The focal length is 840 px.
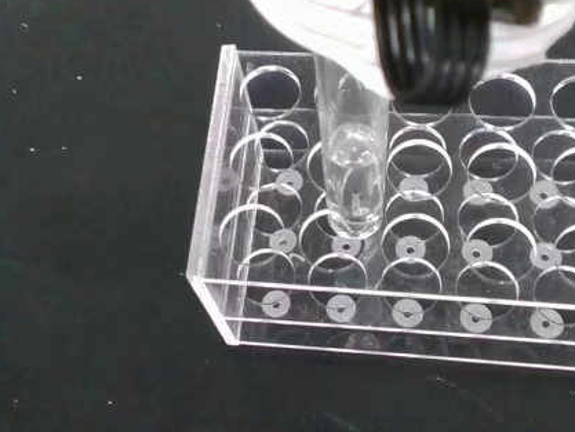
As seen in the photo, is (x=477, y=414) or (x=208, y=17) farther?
(x=208, y=17)

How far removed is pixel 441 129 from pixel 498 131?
0.021 m

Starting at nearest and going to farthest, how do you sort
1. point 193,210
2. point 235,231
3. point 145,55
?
1. point 235,231
2. point 193,210
3. point 145,55

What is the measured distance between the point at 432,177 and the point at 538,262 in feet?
0.164

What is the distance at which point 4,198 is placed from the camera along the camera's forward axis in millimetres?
337

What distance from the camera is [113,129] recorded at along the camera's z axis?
1.135ft

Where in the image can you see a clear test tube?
[353, 164]

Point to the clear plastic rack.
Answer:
(451, 282)

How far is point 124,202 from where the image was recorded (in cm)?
33.2

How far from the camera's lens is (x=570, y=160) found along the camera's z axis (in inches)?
12.61

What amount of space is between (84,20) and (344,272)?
0.542 feet

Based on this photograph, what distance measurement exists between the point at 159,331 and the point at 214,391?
0.101ft

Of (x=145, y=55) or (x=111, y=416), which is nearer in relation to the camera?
(x=111, y=416)

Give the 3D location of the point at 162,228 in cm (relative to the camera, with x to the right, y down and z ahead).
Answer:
(-4.9, 0.5, 32.6)

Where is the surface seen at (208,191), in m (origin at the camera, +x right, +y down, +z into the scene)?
(-0.023, -0.007, 0.251)

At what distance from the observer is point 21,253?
32.7 centimetres

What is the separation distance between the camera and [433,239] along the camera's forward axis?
1.021ft

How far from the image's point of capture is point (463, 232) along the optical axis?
0.312 m

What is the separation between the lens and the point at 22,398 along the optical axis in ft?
0.996
